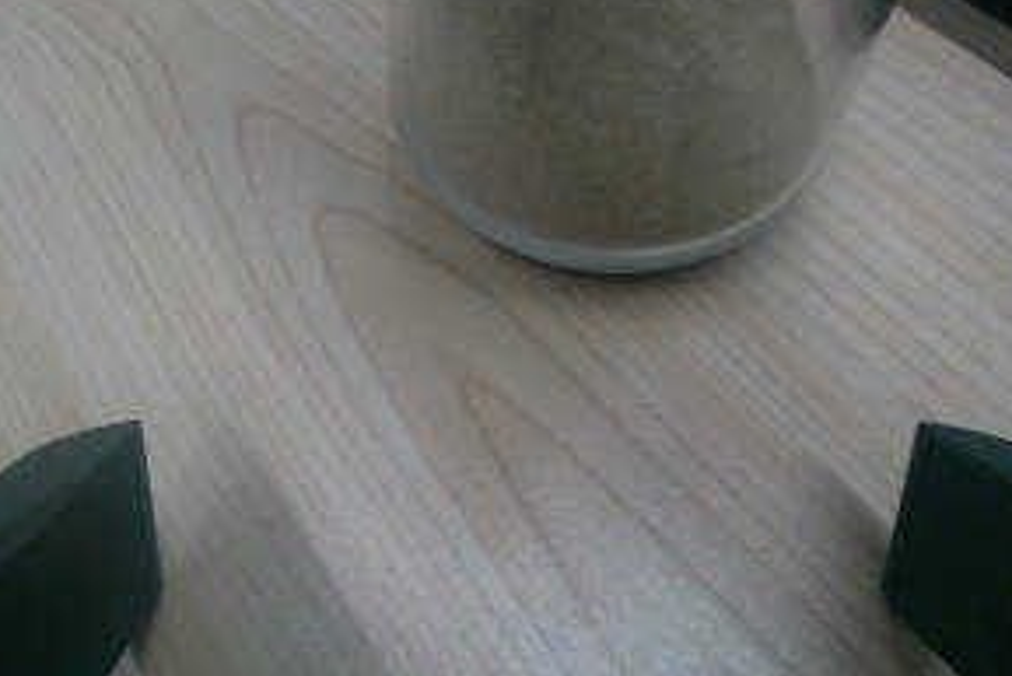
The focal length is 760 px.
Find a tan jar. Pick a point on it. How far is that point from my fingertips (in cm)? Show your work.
Where the fingertips would meet: at (510, 443), depth ≈ 11.2 cm
Tan jar: at (621, 120), depth ≈ 9.3 cm
Forward = object depth − fingertip depth = 9.3 − 11.2 = -1.9 cm
Right of the fingertips ≈ 1.2 cm
Down from the fingertips ≈ -4.0 cm
Straight-line distance = √(forward² + right² + down²) = √((-1.9)² + 1.2² + (-4.0)²) = 4.6 cm
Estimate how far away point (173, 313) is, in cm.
11.7
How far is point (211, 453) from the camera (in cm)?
10.7
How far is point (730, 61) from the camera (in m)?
0.087
